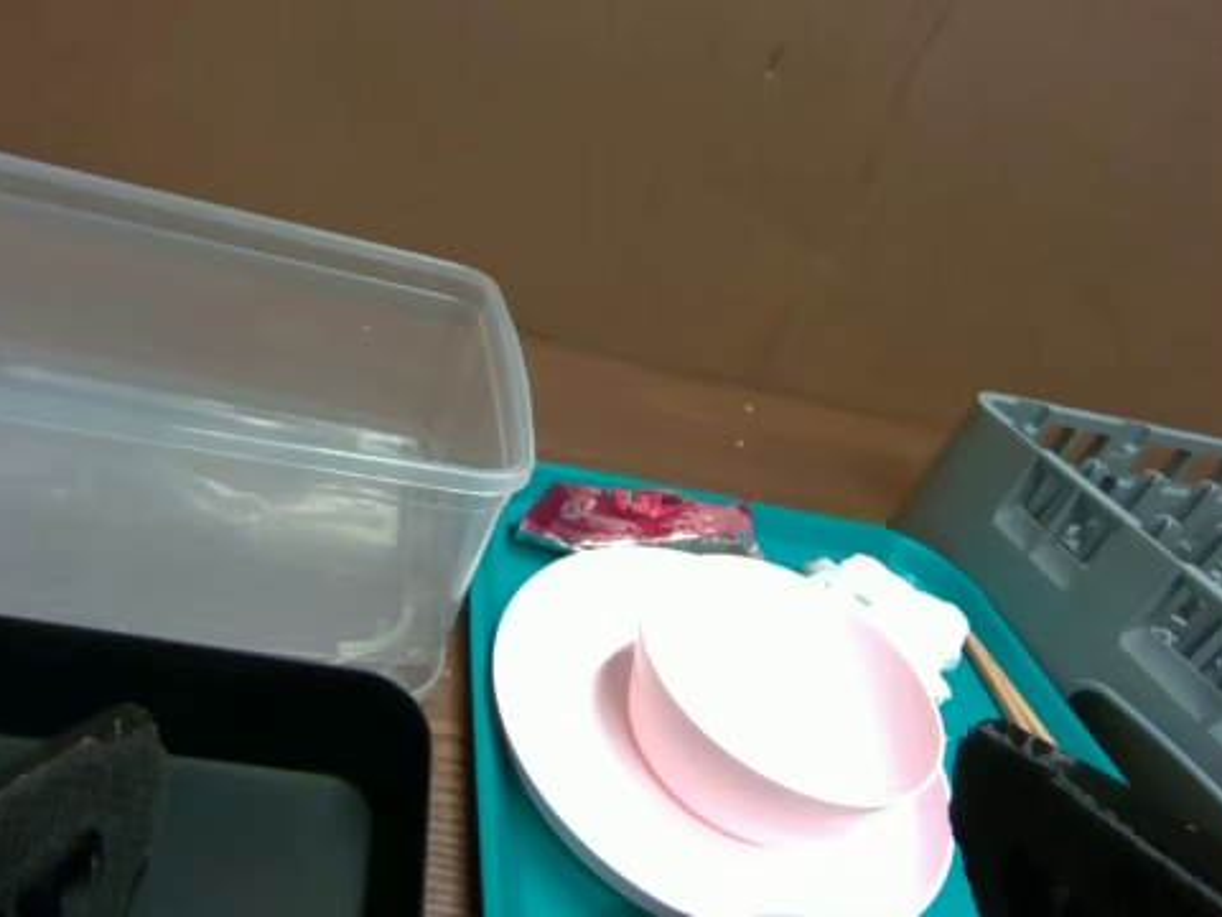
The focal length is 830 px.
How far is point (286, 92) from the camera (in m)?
0.521
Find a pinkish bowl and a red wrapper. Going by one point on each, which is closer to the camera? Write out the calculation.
Pinkish bowl: pixel (782, 714), depth ≈ 34.5 cm
Red wrapper: pixel (586, 518), depth ≈ 39.6 cm
Comparison: 34.5 < 39.6
Closer: pinkish bowl
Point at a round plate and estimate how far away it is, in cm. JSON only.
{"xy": [670, 862], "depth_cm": 26.7}
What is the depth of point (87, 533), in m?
0.246
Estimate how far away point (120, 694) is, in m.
0.248
